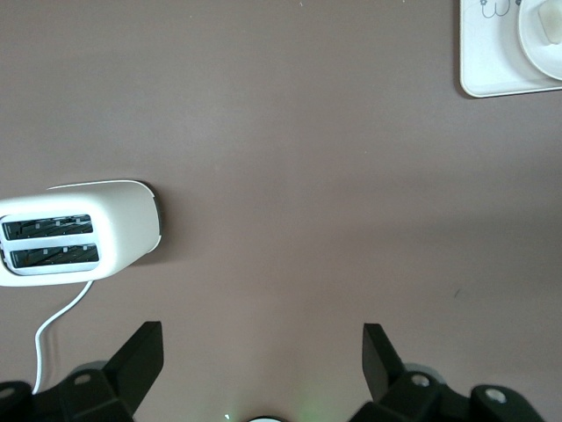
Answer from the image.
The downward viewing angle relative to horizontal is 80°.
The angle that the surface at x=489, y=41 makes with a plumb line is 90°.
